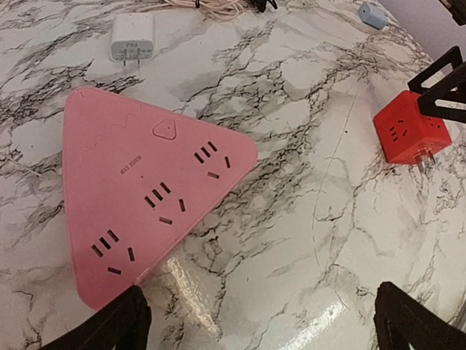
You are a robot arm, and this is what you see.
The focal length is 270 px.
What planar move lines the claw up with the pink triangular socket block, no forward motion?

left by 6.5 centimetres; up by 2.0 centimetres

Along the direction of approach, how far does the pink triangular socket block lie ahead of the tips?

approx. 7.3 centimetres

Is the white plug near column 133, row 29 higher or lower than the gripper's aim point in the wrist camera, and by what distance?

up by 10.9 centimetres

how much to nudge the hand left or right for the white plug near column 133, row 29

left by 11.4 centimetres

Would the gripper still be short of the white plug near column 133, row 29 after advancing 7.3 centimetres in the direction it points?

yes

